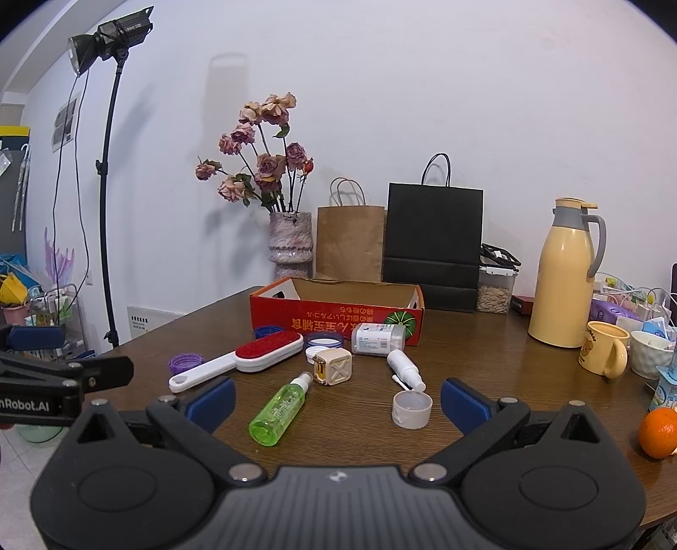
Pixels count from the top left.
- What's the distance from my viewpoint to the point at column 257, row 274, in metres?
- 1.052 m
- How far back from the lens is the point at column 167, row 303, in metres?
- 1.196 m
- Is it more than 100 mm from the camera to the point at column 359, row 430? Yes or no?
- Yes
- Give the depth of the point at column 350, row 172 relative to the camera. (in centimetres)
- 89.0 cm
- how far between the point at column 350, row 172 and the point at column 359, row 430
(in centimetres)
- 78.2 cm
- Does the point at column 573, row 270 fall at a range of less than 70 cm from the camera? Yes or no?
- Yes
